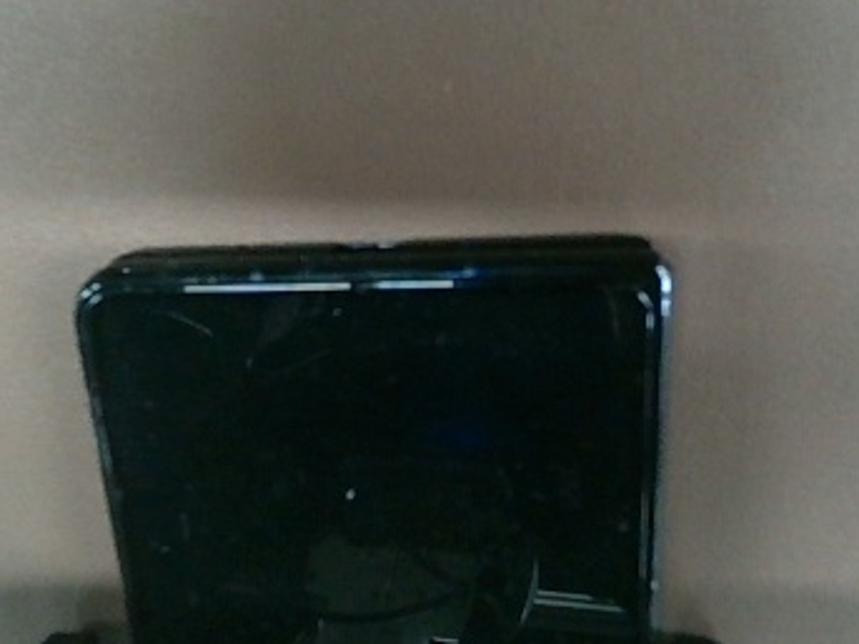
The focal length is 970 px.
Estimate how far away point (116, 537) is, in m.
0.13
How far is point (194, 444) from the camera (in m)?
0.12
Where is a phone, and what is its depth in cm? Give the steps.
Position in the image: (379, 449)
Endpoints: (123, 571), (652, 571)
Size in pixels = 652 - 123 = 529 px
Physical size ≈ 7.0 cm
Distance = focal length * physical size / size in pixels = 970 * 7.0 / 529 = 12.8 cm
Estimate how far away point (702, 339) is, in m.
0.12
